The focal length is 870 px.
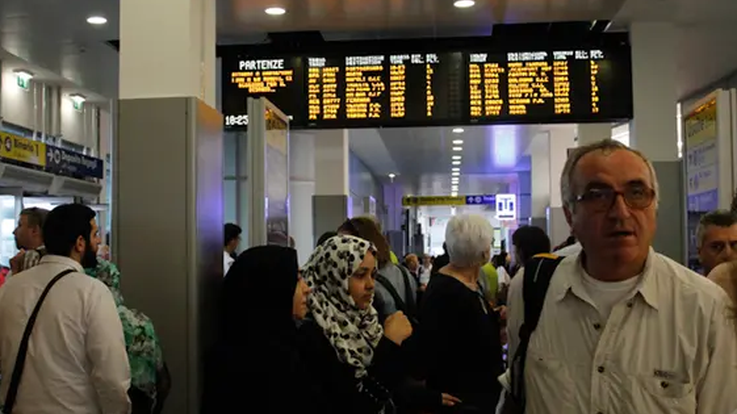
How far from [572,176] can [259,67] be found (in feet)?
18.7

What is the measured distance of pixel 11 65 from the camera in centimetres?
1167

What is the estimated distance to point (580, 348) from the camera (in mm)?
2096

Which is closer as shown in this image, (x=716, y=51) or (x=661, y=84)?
(x=661, y=84)

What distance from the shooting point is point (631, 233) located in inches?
82.3

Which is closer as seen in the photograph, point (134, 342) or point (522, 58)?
point (134, 342)

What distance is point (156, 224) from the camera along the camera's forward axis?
4.27m

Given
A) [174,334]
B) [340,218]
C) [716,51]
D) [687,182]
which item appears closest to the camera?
[174,334]

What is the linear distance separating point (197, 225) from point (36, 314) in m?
1.33

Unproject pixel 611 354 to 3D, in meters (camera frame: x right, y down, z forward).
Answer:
(0.54, 0.33, 2.02)

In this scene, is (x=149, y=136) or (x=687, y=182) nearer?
(x=149, y=136)

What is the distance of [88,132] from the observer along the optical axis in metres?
14.6

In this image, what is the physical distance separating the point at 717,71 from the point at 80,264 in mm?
9351

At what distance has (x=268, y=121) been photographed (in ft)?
16.7

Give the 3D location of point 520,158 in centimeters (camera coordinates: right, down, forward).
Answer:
(378, -122, 2205)

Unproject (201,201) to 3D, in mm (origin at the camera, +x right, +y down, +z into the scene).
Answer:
(-847, -26, 4364)

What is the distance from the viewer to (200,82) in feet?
15.0

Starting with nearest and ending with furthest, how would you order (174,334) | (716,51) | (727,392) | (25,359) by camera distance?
(727,392) → (25,359) → (174,334) → (716,51)

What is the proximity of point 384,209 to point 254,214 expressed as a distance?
1043 inches

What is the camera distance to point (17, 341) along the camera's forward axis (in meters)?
3.08

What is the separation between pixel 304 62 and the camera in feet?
24.8

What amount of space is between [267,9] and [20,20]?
2.44m

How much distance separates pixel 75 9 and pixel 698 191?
537 centimetres
